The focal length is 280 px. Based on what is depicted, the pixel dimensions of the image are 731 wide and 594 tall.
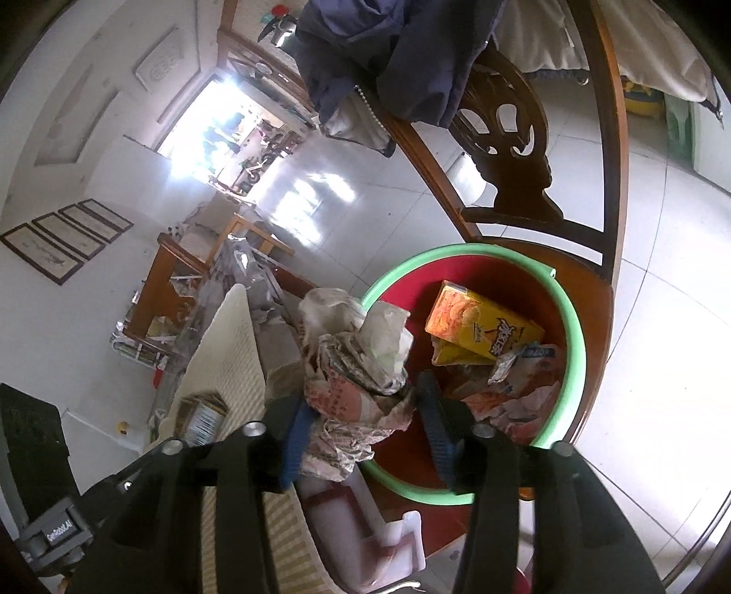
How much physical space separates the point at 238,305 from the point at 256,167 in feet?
16.675

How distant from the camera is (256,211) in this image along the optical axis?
3.431 metres

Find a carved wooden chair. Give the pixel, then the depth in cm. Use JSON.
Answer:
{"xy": [512, 133], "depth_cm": 29.7}

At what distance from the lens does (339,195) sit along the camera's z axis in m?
2.164

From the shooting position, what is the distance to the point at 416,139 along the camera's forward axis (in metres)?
0.437

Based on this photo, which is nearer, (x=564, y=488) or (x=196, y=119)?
(x=564, y=488)

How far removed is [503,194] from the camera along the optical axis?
41.3 centimetres

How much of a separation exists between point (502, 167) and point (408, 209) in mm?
1171

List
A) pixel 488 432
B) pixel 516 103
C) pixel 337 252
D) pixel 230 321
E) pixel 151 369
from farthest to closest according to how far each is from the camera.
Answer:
1. pixel 337 252
2. pixel 151 369
3. pixel 230 321
4. pixel 516 103
5. pixel 488 432

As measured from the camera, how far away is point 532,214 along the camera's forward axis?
0.398 meters

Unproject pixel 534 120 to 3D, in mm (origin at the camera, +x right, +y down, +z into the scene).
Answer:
(217, -242, 253)

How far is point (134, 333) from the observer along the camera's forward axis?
76.5 centimetres

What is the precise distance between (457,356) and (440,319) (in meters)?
0.058

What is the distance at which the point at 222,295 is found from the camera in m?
0.533

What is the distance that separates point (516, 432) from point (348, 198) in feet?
6.734

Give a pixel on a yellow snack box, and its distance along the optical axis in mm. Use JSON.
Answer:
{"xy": [480, 329], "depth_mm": 293}

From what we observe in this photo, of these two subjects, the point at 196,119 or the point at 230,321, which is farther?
the point at 196,119

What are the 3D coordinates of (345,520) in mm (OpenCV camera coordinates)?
(-14, 141, 148)

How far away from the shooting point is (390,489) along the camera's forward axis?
191mm
